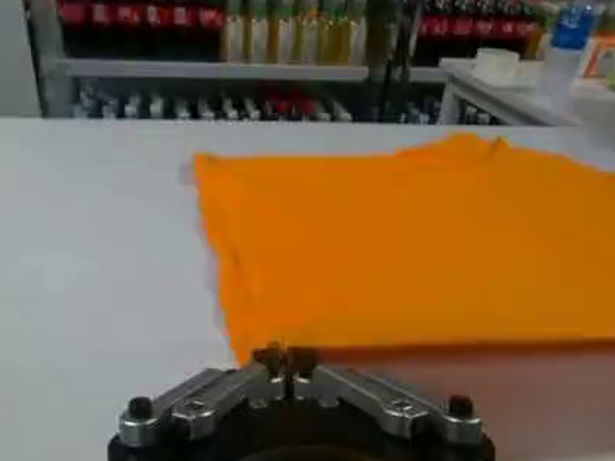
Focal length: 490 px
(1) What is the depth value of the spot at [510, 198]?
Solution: ~22.9 inches
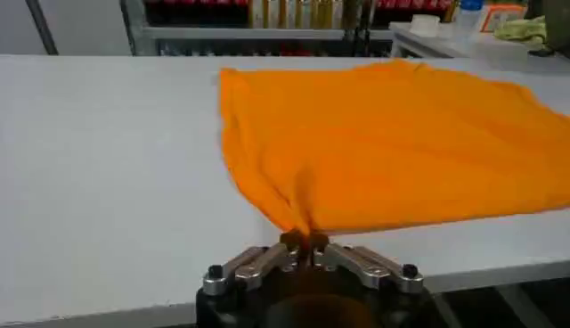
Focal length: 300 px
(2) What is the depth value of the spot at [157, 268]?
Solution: ~8.4 inches
